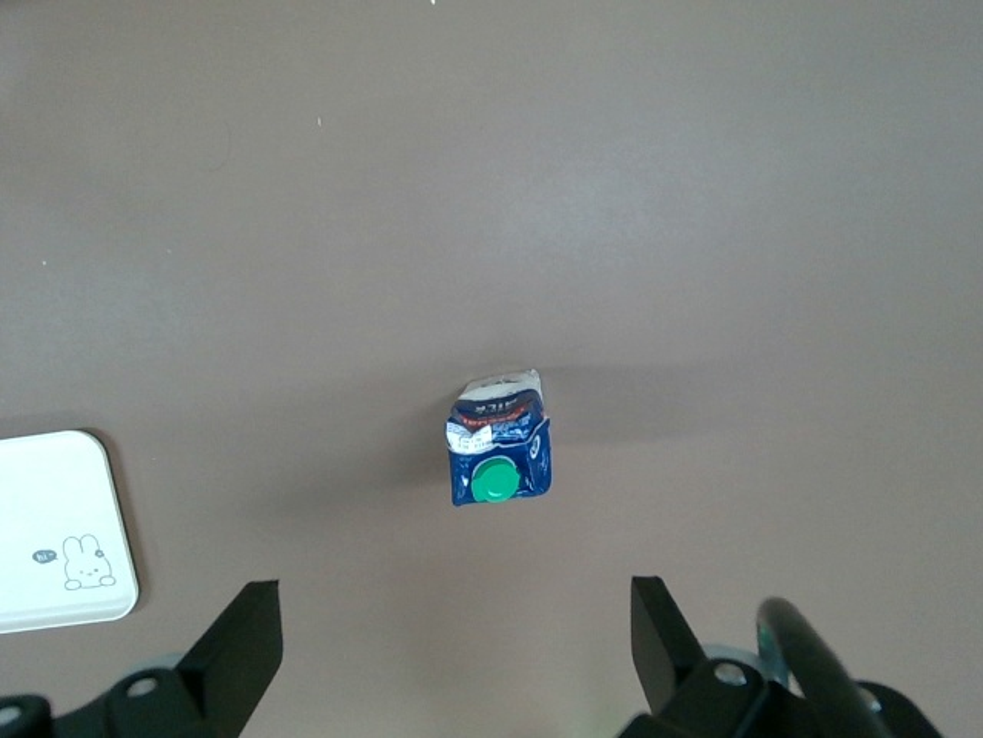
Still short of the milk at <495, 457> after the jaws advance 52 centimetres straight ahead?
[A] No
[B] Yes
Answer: [A]
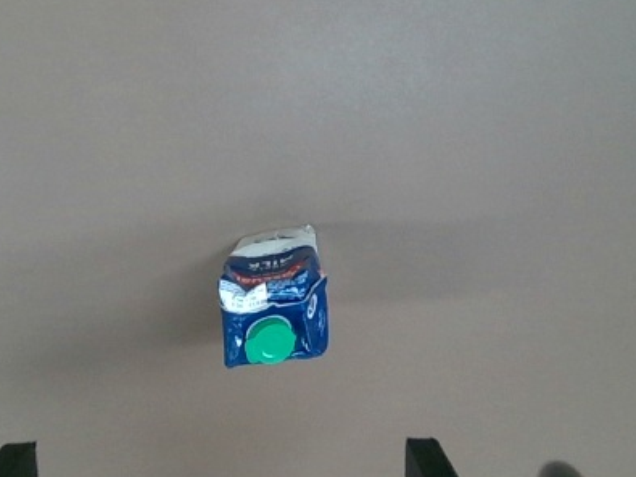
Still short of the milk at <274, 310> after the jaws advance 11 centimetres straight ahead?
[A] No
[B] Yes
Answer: [B]
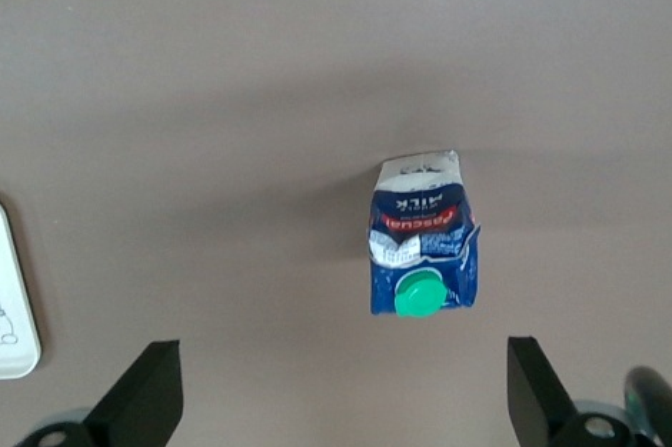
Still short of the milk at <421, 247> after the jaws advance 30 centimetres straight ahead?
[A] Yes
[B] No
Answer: [B]
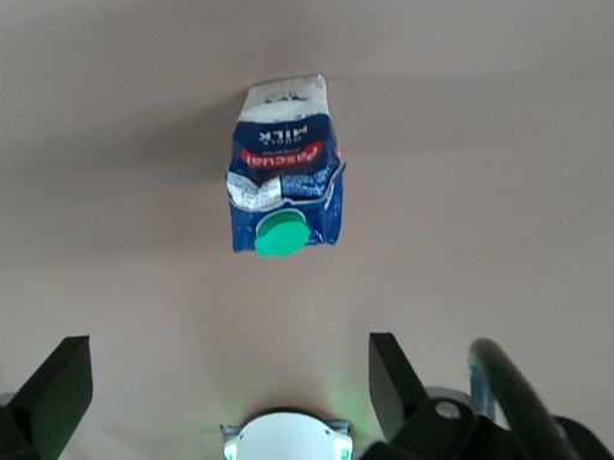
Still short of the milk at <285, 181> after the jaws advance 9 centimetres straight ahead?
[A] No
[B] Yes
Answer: [B]
